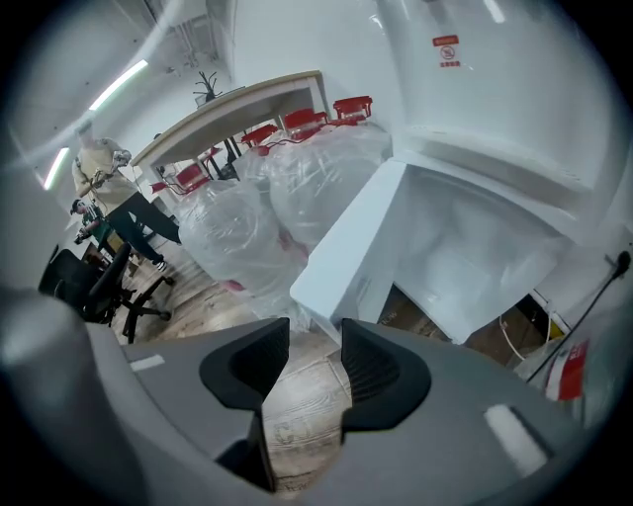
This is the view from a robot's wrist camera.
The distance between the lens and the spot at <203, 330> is fifty-four centimetres.
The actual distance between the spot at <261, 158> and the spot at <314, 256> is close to twenty-seven centimetres.
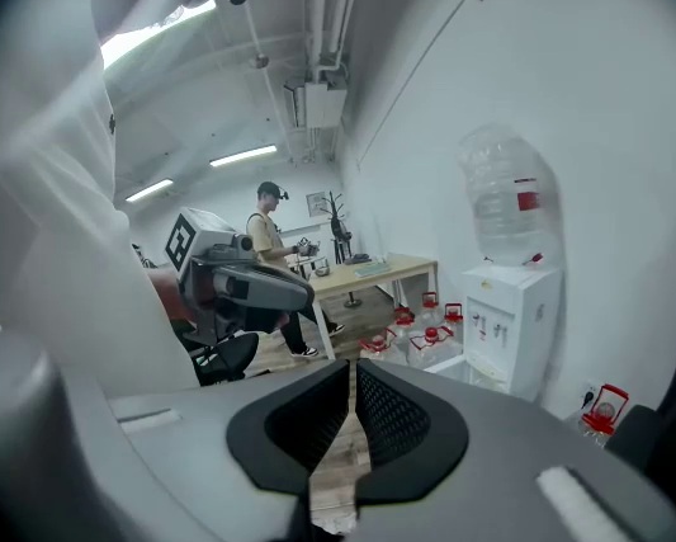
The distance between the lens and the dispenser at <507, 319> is fifty-one centimetres.
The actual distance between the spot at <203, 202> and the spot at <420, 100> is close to five hundred three centimetres.
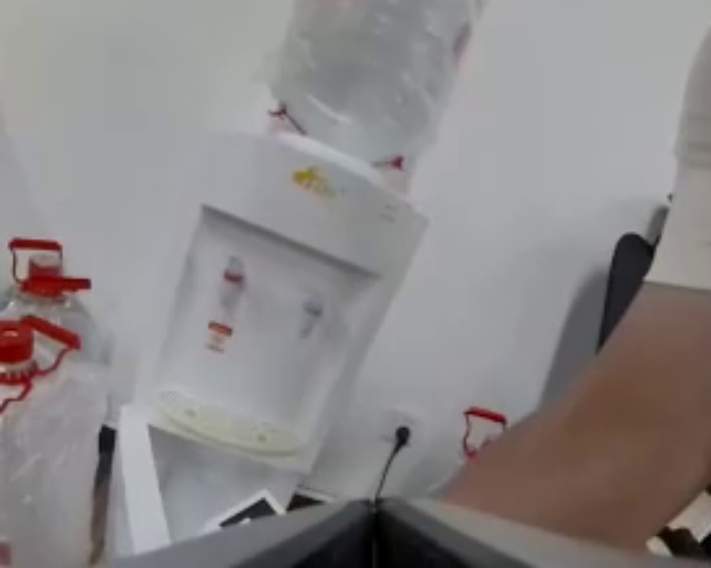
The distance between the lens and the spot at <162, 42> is sixty-six centimetres.
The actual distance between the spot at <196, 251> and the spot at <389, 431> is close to sixty-four centimetres.
